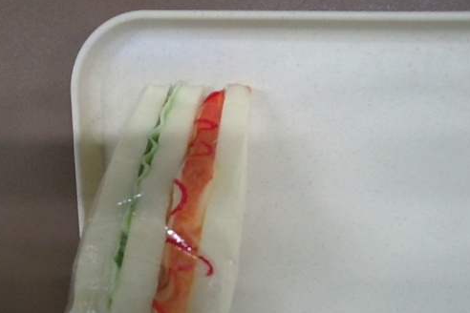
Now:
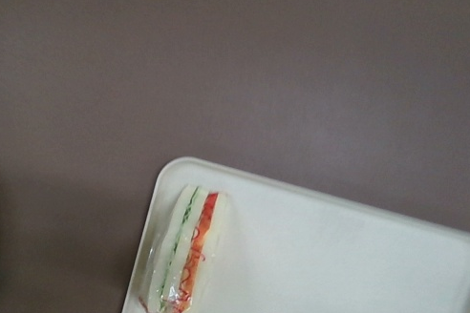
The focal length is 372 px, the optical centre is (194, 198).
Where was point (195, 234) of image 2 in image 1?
[175, 200]
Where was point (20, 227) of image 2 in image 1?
out of view
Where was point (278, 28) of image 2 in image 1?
out of view
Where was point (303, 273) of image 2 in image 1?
[444, 230]
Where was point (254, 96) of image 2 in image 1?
out of view
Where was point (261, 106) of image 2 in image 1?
out of view
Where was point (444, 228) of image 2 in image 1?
out of view
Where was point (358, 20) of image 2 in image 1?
out of view
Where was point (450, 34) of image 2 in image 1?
out of view
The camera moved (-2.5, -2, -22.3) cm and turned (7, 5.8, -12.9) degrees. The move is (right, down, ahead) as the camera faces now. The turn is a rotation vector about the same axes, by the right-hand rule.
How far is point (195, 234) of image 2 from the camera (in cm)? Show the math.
Same point in image 1: (175, 200)
Lens distortion: small
Corrected for the turn = (175, 200) rotated by (-7, -5.8, 12.9) degrees = (132, 237)
Parallax in x = 132 - 195 = -63 px
Pixels from centre = 132 - 194 = -62 px
Depth = (focal length * move right - pixels from centre * move ahead) / parallax = (372 * (-2.5) - (-62) * (-22.3)) / (-63) = (-930 - 1382.6) / (-63) = -2312.6 / (-63) = 36.7 cm
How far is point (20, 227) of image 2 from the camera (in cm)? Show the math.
Same point in image 1: out of view, so can't triangulate
Depth ~ 41.8 cm
